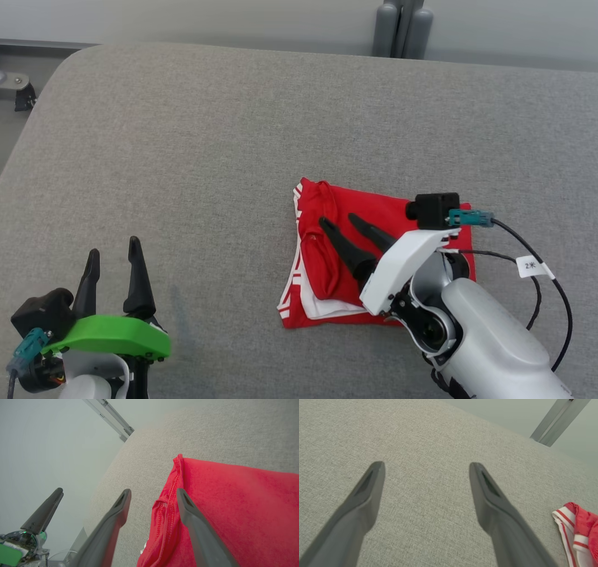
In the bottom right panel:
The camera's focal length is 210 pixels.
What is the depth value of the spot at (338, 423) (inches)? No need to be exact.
11 inches
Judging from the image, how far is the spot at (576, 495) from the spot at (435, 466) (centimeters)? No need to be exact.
22 centimeters
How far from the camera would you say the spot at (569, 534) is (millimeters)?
265 millimeters
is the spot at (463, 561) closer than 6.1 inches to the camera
no
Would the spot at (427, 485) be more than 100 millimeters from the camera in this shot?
yes
